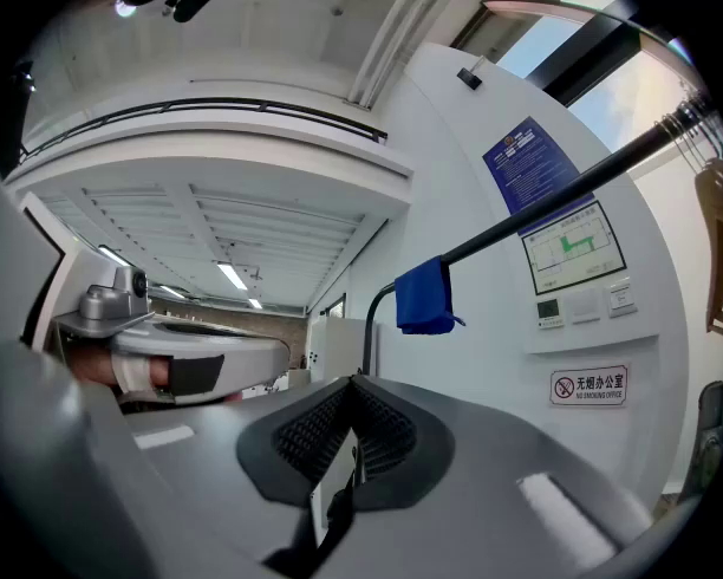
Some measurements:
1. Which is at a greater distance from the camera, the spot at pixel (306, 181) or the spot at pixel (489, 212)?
The spot at pixel (306, 181)
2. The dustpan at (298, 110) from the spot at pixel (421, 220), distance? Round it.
The camera can't see the dustpan from here.
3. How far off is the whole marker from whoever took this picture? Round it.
I can't see the whole marker here.
